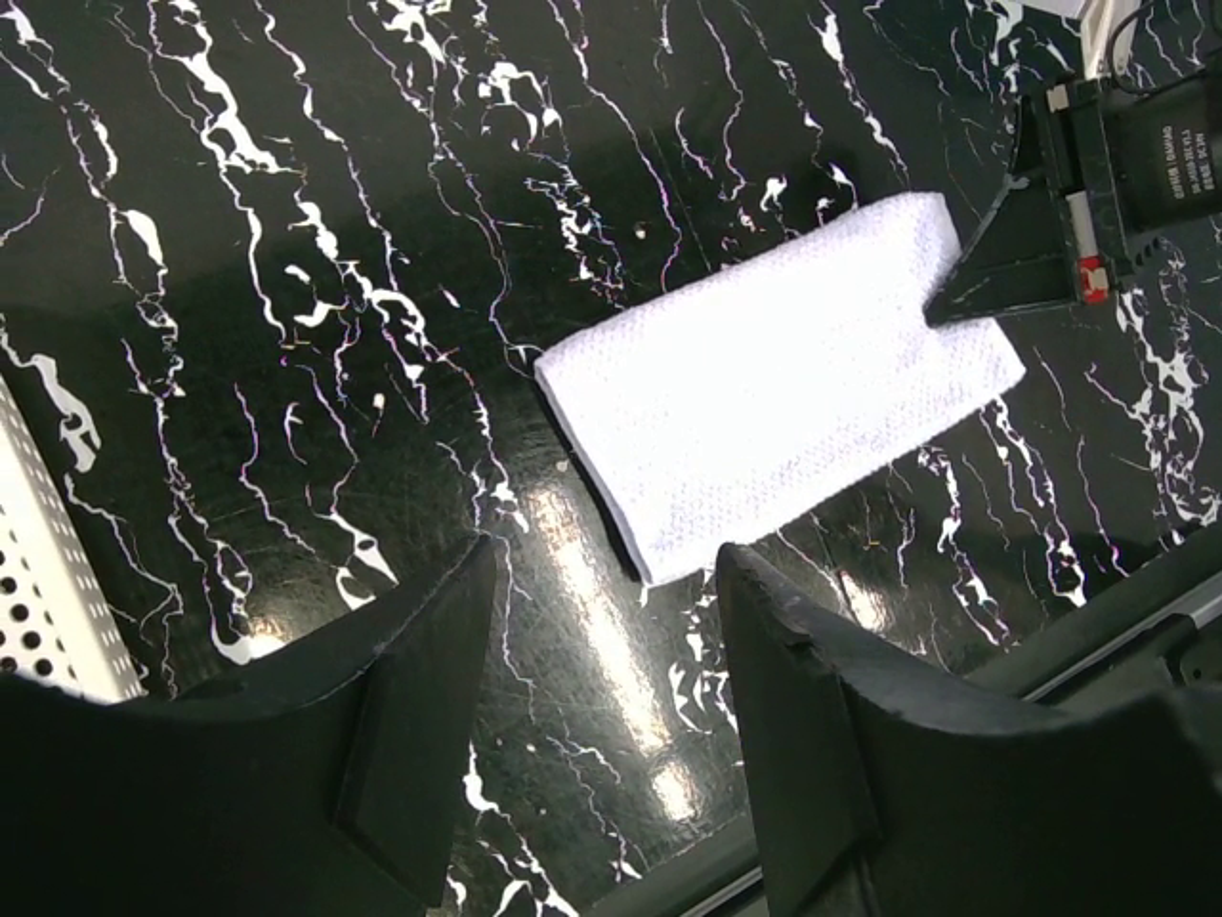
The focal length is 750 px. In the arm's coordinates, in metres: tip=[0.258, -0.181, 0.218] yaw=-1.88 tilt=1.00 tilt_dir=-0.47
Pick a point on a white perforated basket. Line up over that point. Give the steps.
White perforated basket: at (62, 640)
Going straight down, the gripper lands at: (494, 555)
Error right in the picture: about -0.142 m
Error up in the picture: about -0.029 m
Picture right, in the arm's axes = (cos(yaw), sin(yaw)) = (cos(-1.88), sin(-1.88)) = (-0.304, -0.953)
Picture up, in the arm's axes = (-sin(yaw), cos(yaw)) = (0.953, -0.304)
Move = error right * picture right + error up * picture up = -0.142 * (-0.304, -0.953) + (-0.029) * (0.953, -0.304) = (0.016, 0.144) m
New position = tip + move = (0.258, -0.181) + (0.016, 0.144) = (0.274, -0.037) m
Distance to move = sqrt(0.016^2 + 0.144^2) = 0.145 m
Lined up before the move (within 0.02 m)? 0.145 >= 0.02, so no
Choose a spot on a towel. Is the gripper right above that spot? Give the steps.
Towel: at (745, 396)
Going straight down, the gripper lands at: (494, 555)
Error right in the picture: about 0.122 m
Error up in the picture: about 0.082 m
Picture right, in the arm's axes = (cos(yaw), sin(yaw)) = (cos(-1.88), sin(-1.88)) = (-0.304, -0.953)
Picture up, in the arm's axes = (-sin(yaw), cos(yaw)) = (0.953, -0.304)
Move = error right * picture right + error up * picture up = 0.122 * (-0.304, -0.953) + 0.082 * (0.953, -0.304) = (0.041, -0.141) m
New position = tip + move = (0.258, -0.181) + (0.041, -0.141) = (0.299, -0.322) m
Distance to move = sqrt(0.041^2 + (-0.141)^2) = 0.147 m
Lined up (within 0.02 m)? 0.147 >= 0.02, so no
